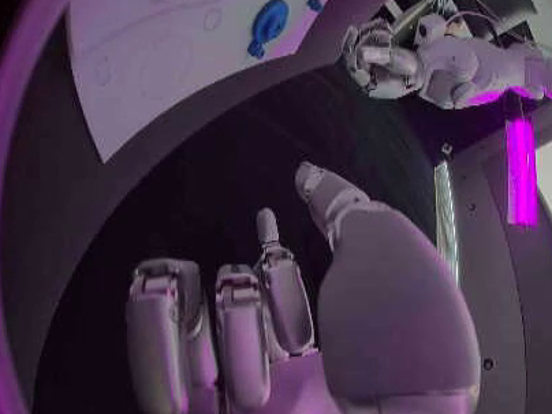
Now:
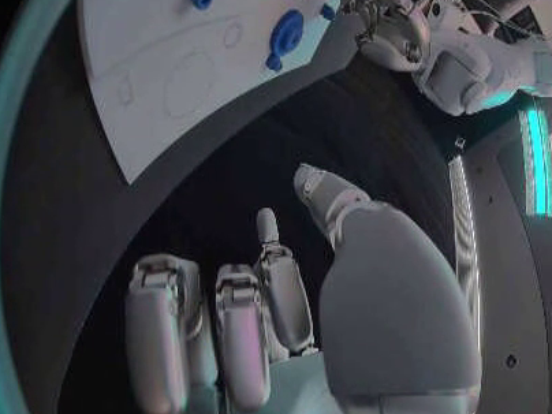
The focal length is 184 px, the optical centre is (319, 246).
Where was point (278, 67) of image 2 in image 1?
[260, 54]
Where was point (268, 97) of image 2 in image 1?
[251, 84]
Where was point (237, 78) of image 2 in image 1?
[217, 62]
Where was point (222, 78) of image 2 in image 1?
[201, 61]
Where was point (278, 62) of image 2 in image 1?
[260, 48]
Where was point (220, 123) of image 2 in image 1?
[199, 106]
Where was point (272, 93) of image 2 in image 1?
[255, 80]
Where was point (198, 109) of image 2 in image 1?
[176, 91]
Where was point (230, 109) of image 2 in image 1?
[210, 93]
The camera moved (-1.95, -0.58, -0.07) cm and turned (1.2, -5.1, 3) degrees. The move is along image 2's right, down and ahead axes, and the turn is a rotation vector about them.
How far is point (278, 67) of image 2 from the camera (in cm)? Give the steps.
Same point in image 1: (260, 54)
Lens distortion: too large to triangulate
Depth by eye ≈ 22.0 cm
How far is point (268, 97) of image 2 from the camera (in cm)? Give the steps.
Same point in image 1: (251, 84)
Lens distortion: too large to triangulate
Depth by eye ≈ 31.8 cm
